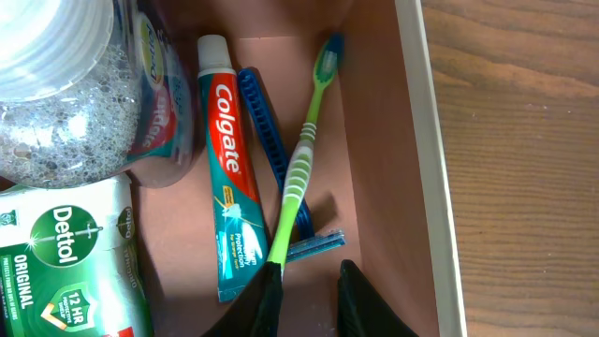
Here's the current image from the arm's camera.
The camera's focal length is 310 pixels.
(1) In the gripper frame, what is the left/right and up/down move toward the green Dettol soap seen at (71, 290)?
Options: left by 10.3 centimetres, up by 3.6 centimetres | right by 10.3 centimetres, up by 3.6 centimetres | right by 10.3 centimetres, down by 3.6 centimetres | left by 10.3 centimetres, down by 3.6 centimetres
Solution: left by 10.3 centimetres, down by 3.6 centimetres
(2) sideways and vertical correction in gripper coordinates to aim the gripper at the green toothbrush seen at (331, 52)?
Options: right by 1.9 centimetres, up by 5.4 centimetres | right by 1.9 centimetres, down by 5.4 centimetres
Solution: right by 1.9 centimetres, up by 5.4 centimetres
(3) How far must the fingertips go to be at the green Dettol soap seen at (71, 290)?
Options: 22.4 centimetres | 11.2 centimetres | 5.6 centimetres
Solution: 11.2 centimetres
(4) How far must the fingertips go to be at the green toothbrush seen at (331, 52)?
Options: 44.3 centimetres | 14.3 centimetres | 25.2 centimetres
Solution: 14.3 centimetres
